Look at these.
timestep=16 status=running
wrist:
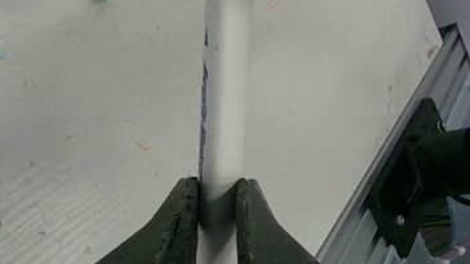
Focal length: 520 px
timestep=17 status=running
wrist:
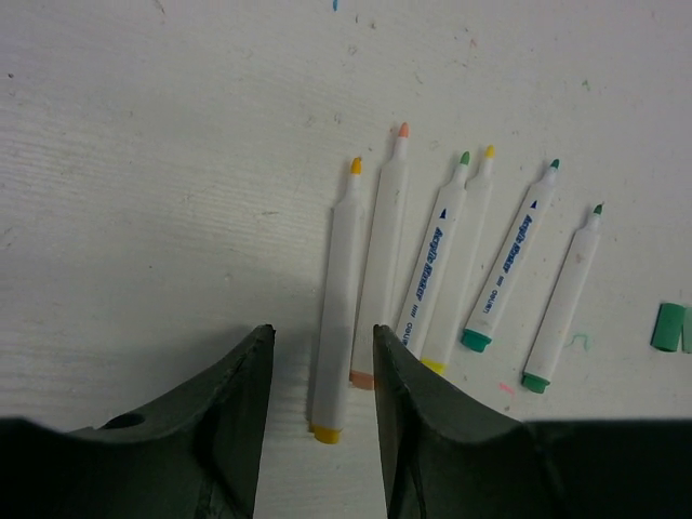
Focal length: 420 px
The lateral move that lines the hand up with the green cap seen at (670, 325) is 21.1cm right.
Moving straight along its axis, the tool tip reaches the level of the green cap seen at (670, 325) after 6.5cm.
